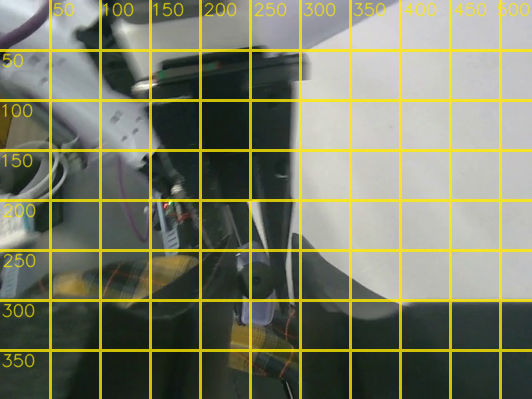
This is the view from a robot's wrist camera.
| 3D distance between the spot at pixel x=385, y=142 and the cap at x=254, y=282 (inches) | 17.5 |
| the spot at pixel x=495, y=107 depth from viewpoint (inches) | 19.2 |
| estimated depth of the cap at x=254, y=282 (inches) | 5.8 |
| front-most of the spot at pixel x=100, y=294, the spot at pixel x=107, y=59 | spot at pixel x=107, y=59 |
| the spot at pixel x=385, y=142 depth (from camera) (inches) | 20.6 |
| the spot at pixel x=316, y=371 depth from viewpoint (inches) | 2.6 |
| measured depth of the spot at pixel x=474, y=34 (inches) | 22.5 |
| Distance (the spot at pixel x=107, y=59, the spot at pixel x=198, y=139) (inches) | 5.8 |
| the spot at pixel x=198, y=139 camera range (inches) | 5.8 |
